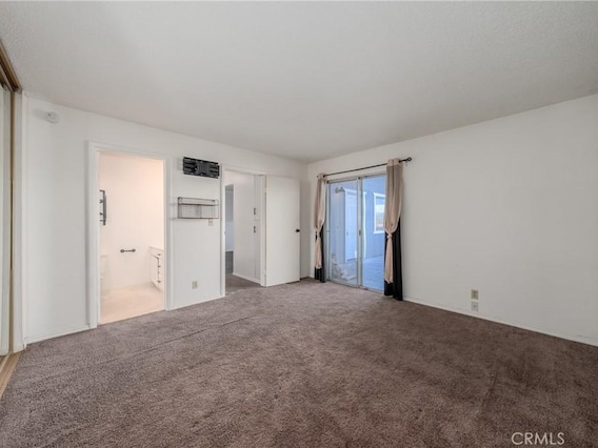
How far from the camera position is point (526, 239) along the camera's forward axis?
2.87 m

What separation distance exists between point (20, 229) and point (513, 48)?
4399 mm

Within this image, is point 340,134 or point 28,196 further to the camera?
point 340,134

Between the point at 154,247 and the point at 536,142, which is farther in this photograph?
the point at 154,247

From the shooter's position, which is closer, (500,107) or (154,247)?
(500,107)

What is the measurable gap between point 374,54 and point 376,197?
9.88 feet

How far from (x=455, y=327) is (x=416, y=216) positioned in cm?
159

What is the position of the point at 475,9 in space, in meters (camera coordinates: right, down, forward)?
(1.03, -1.25, 1.51)

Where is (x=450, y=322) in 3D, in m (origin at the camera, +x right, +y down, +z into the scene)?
(1.78, 1.16, 3.07)

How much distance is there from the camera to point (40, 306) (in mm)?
2757

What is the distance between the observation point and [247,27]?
1.70 meters

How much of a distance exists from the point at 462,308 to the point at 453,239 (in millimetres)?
898

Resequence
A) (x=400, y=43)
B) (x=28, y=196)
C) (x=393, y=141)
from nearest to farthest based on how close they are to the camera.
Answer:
(x=400, y=43) < (x=28, y=196) < (x=393, y=141)

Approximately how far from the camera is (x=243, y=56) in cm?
198

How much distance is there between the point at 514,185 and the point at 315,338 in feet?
9.20

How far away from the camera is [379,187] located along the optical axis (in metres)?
4.64

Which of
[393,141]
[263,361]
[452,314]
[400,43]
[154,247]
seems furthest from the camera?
[154,247]

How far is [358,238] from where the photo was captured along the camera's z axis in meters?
4.72

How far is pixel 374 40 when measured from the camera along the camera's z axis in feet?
5.83

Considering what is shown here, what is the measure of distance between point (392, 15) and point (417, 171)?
2.62 metres

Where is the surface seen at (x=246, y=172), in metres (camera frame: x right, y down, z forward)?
(-0.89, -0.88, 4.63)

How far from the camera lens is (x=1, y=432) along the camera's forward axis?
1553mm

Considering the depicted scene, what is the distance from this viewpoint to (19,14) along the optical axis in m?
1.64
